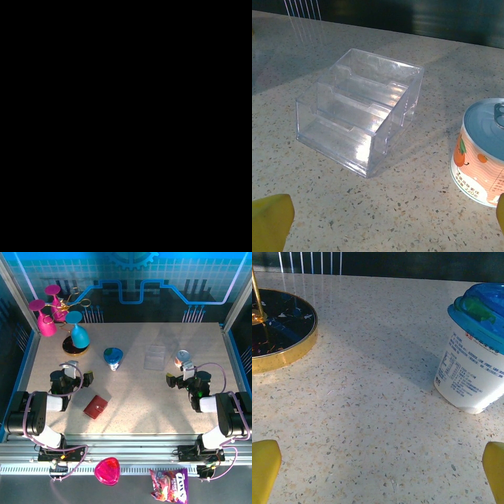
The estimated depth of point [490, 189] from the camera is 6 inches.
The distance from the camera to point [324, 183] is 8 inches.
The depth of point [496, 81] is 12 inches.
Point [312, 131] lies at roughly 10 inches from the camera.
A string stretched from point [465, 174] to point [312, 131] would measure 7 inches.
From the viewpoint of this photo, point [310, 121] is 10 inches away.
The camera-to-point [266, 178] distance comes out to 8 inches.
